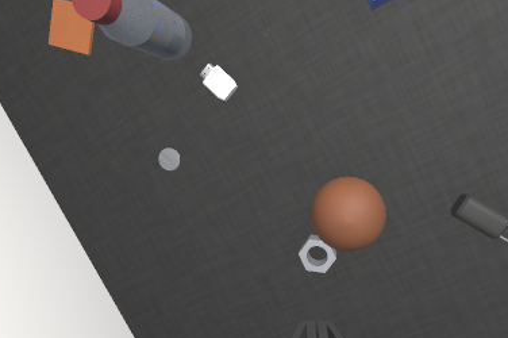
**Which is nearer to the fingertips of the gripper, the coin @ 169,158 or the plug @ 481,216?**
The plug

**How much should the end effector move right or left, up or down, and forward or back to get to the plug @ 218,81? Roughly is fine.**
Left by 7 cm; up by 1 cm; forward by 28 cm

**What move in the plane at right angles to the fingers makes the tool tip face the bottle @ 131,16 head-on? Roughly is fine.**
Left by 12 cm; up by 7 cm

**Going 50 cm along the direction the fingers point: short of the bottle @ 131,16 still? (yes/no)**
No

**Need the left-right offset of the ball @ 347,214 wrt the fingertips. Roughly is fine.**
Right by 4 cm

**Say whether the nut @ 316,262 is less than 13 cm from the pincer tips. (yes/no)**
No

